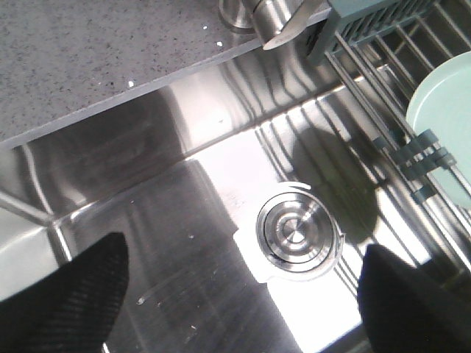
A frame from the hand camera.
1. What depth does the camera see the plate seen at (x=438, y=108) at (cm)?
40.7 cm
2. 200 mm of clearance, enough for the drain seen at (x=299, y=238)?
yes
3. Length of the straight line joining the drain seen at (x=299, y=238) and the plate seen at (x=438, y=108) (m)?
0.232 m
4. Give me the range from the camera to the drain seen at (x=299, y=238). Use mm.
495 mm
